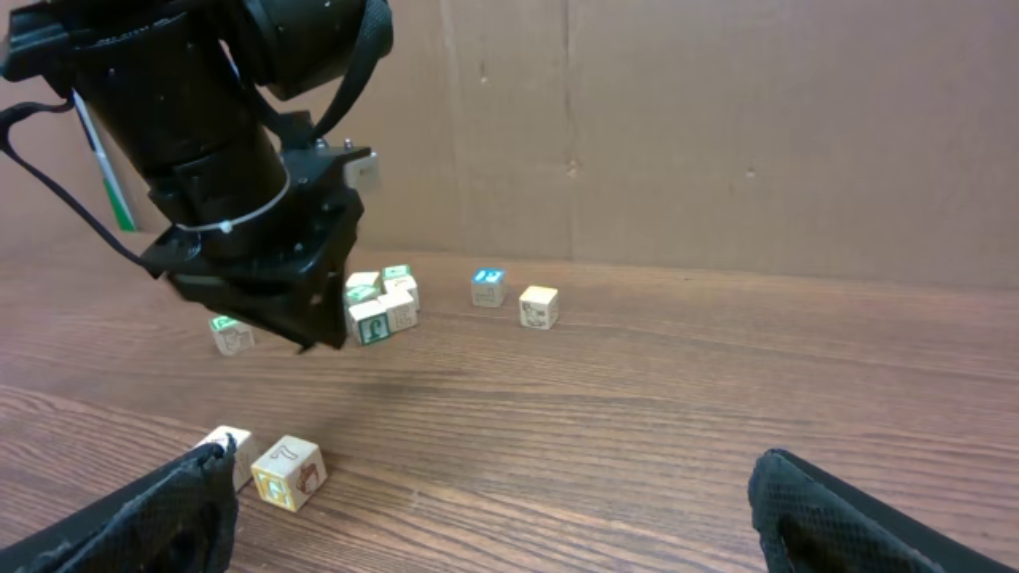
Prompt: If you moved straight from the lens to each object at the same pace, which trip, to the spoon-marked cube near [489, 277] or the pale cube near [249, 451], would be quicker?
Response: the pale cube

Prompt: Numbering the items starting from the image's right edge, which gets number 1, the spoon-marked cube near [489, 277] or the pale cube near [249, 451]?
Response: the spoon-marked cube

Prompt: Which way, right or left, would the spoon-marked cube near [489, 277] travel in the picture if someone kicked it straight away from the small cube near [288, 470]?
Response: right

Prompt: If the small cube near [288, 470] is ranked as less distant from the camera than the spoon-marked cube near [489, 277], is that ranking correct or wrong?
Response: correct

Prompt: Reading the image line by line, starting at the top like a page of text, which of the spoon-marked cube near [489, 277] or the pale cube near [249, 451] comes later?
Response: the pale cube

Prompt: Reading the picture upward from its lower edge, which comes last, the spoon-marked cube near [489, 277] or the small cube near [288, 470]?
Response: the spoon-marked cube

